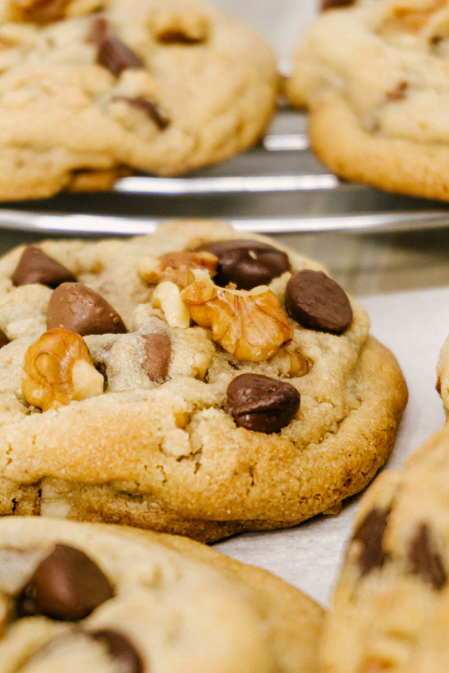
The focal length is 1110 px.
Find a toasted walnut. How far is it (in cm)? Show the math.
Pixel: (240, 319)
Endpoints: (182, 290), (289, 342)
Span in pixels = √((289 - 182)² + (342 - 290)²) = 119 px
True span ≈ 2.1 cm
Depth = focal length · true span / span in pixels = 1110 · 2.1 / 119 = 19.6 cm
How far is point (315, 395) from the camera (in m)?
0.20
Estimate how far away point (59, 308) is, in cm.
20.0
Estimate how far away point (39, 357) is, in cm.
18.7
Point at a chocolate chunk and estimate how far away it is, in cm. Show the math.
Pixel: (64, 586)
Endpoints: (17, 602), (104, 574)
Span in pixels = √((104 - 17)² + (602 - 574)²) = 91 px
True span ≈ 1.3 cm
Depth = focal length · true span / span in pixels = 1110 · 1.3 / 91 = 15.9 cm
